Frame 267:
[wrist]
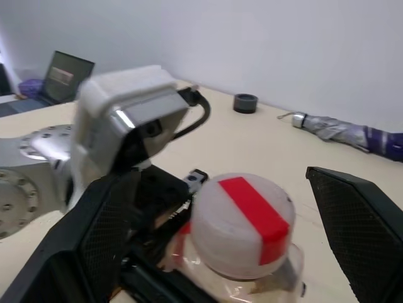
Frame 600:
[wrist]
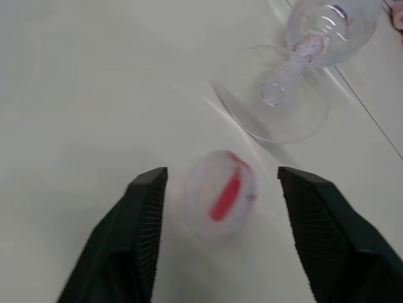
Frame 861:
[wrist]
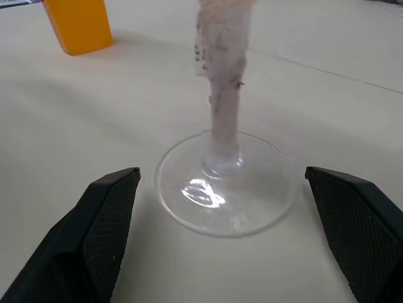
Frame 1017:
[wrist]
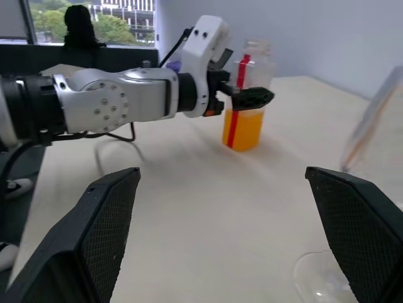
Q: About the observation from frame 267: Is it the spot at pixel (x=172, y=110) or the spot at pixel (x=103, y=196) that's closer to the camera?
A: The spot at pixel (x=103, y=196).
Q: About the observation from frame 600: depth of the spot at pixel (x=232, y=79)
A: 18.9cm.
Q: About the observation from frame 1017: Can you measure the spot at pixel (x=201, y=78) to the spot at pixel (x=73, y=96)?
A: 15.0cm.
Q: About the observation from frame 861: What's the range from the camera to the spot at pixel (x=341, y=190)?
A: 7.7cm.
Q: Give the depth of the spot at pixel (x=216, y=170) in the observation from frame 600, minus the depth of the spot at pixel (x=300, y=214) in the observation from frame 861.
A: 5.1cm.
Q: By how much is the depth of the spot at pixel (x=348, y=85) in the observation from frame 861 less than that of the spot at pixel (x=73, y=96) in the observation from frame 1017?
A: 4.9cm.
